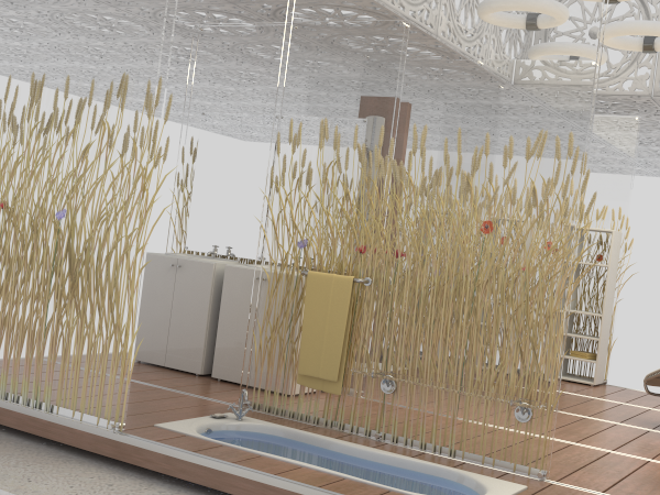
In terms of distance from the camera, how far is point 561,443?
605cm

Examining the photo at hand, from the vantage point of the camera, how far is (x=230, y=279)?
21.7 feet

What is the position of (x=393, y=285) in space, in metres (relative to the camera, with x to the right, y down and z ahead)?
(0.34, 0.20, 5.32)

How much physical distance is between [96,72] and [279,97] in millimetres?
1293

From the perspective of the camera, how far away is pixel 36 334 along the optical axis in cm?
484

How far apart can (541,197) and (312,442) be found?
173cm

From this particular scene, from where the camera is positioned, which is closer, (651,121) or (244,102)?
(244,102)

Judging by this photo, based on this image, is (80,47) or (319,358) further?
(319,358)

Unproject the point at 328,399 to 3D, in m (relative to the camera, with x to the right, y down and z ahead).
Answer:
(-0.01, 0.85, 5.46)

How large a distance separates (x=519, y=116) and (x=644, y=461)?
2.23m

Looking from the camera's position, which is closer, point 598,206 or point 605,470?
point 605,470

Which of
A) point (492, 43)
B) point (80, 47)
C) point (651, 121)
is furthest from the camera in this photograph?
point (651, 121)

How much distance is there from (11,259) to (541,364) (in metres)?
2.74

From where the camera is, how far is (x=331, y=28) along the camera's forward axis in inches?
220

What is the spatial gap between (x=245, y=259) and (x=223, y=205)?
1.48ft

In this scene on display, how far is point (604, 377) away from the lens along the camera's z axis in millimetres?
9706

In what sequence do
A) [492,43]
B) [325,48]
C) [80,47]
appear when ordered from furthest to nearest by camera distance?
[325,48] > [492,43] > [80,47]

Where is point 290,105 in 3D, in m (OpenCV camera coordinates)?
(-0.23, -0.83, 5.68)

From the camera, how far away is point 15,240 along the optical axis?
4.95 metres

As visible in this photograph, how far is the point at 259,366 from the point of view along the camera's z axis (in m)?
5.68

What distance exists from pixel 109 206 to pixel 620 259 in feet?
20.8

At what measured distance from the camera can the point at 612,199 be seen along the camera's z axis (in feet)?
32.0

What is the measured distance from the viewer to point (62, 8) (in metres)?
4.88
